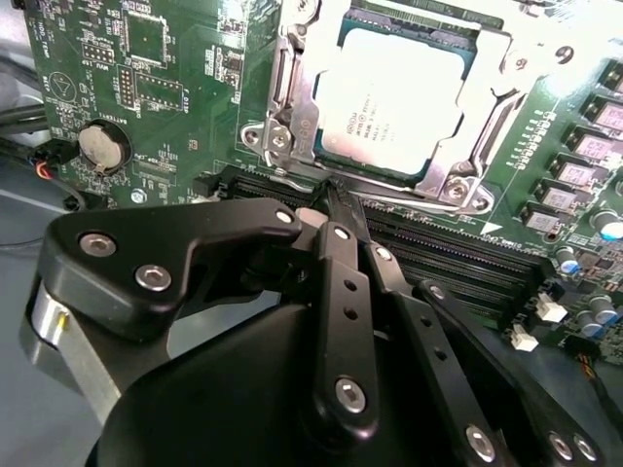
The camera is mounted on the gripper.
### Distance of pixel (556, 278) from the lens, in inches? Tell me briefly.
Along the camera's viewing axis, pixel (556, 278) is 6.0 in out.

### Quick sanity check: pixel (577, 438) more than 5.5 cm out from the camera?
Yes

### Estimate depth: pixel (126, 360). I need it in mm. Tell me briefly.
Looking through the camera, pixel (126, 360) is about 66 mm away.

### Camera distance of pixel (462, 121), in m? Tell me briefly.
From the viewpoint of this photo, pixel (462, 121) is 0.130 m away.

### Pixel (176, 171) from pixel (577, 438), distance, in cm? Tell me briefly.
The distance from pixel (176, 171) to pixel (577, 438) is 16.6 cm.

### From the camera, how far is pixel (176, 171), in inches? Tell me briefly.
Pixel (176, 171) appears at a camera distance of 6.9 in.

